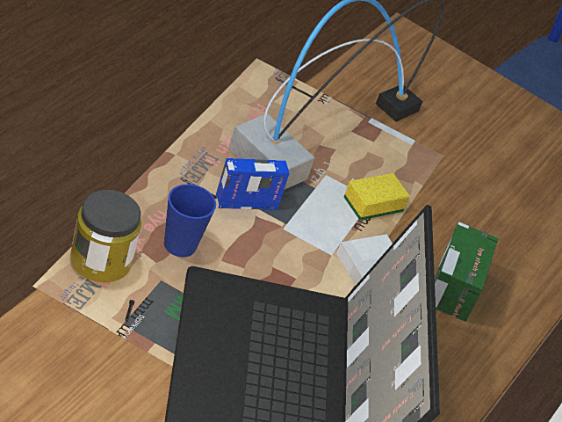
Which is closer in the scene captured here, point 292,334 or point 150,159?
point 292,334

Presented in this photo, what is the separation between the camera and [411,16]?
4188 millimetres

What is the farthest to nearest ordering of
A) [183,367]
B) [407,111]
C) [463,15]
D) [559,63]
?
[463,15], [559,63], [407,111], [183,367]

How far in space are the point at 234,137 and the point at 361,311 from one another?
1.305ft

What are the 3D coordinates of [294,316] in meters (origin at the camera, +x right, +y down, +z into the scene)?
(0.019, 0.151, 1.919)

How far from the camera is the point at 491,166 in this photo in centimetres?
229.2

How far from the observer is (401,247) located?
6.090 ft

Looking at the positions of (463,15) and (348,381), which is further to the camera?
(463,15)

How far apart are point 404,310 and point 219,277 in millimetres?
307

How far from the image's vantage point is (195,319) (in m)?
1.871

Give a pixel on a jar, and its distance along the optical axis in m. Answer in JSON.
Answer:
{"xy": [105, 236], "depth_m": 1.827}

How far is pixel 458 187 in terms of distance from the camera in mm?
2232

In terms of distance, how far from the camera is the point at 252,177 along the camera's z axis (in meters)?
2.022

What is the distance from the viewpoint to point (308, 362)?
1.865m

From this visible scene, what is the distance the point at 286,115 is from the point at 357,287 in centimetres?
42.4

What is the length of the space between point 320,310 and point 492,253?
0.284 metres

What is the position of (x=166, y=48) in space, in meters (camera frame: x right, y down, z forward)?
(-0.321, -0.454, 3.775)

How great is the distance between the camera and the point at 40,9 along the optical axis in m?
3.764
